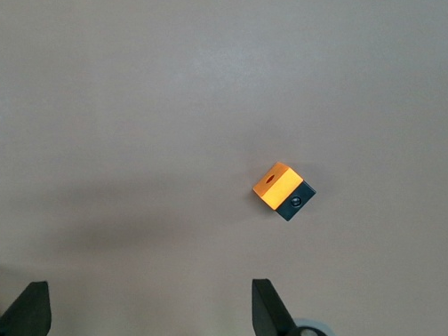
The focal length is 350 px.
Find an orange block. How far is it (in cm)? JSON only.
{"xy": [281, 180], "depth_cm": 58.3}
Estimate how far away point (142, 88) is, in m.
0.640
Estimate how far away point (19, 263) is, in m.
0.692
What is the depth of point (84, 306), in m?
0.703
